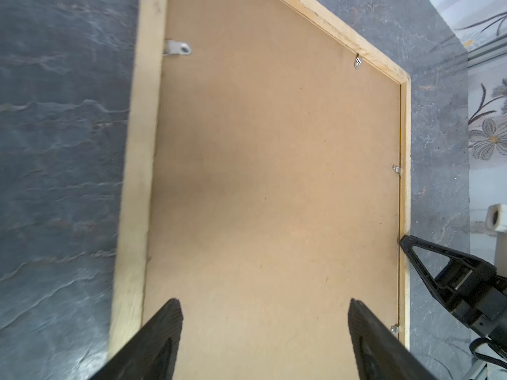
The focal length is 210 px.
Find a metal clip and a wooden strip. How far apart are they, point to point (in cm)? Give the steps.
Metal clip: at (174, 46), depth ≈ 14.7 cm
Wooden strip: at (131, 250), depth ≈ 13.0 cm
Gap in the image plane ≈ 12.9 cm
Depth gap = 14.7 - 13.0 = 1.7 cm
Straight-line distance = sqrt(gap in the image plane^2 + depth gap^2) = sqrt(12.9^2 + 1.7^2) = 13.0 cm
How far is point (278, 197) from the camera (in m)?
0.191
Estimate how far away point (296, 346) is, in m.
0.196
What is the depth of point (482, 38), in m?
0.535
